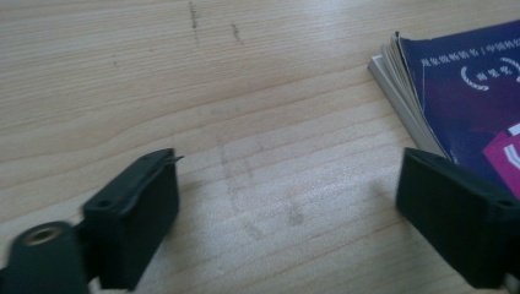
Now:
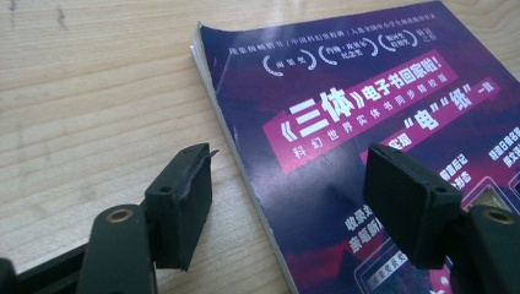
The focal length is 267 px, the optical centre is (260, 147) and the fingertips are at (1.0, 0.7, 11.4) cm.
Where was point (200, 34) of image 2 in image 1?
[399, 46]
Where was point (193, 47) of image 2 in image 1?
[378, 58]
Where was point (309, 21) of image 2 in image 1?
[501, 24]
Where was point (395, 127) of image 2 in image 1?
out of view
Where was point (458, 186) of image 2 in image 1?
out of view
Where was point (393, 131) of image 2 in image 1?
out of view
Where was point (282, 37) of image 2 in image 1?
[474, 44]
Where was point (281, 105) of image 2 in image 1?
[497, 125]
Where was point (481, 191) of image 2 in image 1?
out of view
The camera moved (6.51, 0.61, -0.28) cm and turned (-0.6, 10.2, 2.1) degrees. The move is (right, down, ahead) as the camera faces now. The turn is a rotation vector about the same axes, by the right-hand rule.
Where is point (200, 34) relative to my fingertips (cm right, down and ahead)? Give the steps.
Match in image 1: (399, 46)
Lens distortion: small
Without the rotation = (399, 46) rotated by (0.6, -10.2, -2.1) degrees = (340, 46)
Shift in x = 340 - 200 = 140 px
Pixels from centre = 340 - 260 = 80 px
Depth = (focal length × move right - pixels from centre × move ahead) / shift = (267 × 6.51 - 80 × (-0.28)) / 140 = (1738.17 - (-22.4)) / 140 = 1760.57 / 140 = 12.6 cm
Right of the camera = (x - centre x) × depth / focal length = (200 - 260) × 12.6 / 267 = -2.8 cm
Down from the camera = (y - centre y) × depth / focal length = (34 - 147) × 12.6 / 267 = -5.3 cm
From the fingertips = (right, down, depth) - fingertips = (-2.8, -5.3, 12.6) - (1.0, 0.7, 11.4) = (-3.8, -6.0, 1.2) cm
Would closing now pinch that exact spot? no
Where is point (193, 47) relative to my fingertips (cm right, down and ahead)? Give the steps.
Match in image 1: (378, 58)
Lens distortion: small
Without the rotation = (378, 58) rotated by (0.6, -10.2, -2.1) degrees = (322, 57)
Shift in x = 322 - 193 = 129 px
Pixels from centre = 322 - 260 = 62 px
Depth = (focal length × move right - pixels from centre × move ahead) / shift = (267 × 6.51 - 62 × (-0.28)) / 129 = (1738.17 - (-17.36)) / 129 = 1755.53 / 129 = 13.6 cm
Right of the camera = (x - centre x) × depth / focal length = (193 - 260) × 13.6 / 267 = -3.4 cm
Down from the camera = (y - centre y) × depth / focal length = (47 - 147) × 13.6 / 267 = -5.1 cm
From the fingertips = (right, down, depth) - fingertips = (-3.4, -5.1, 13.6) - (1.0, 0.7, 11.4) = (-4.4, -5.8, 2.2) cm
Would closing now pinch that exact spot? no
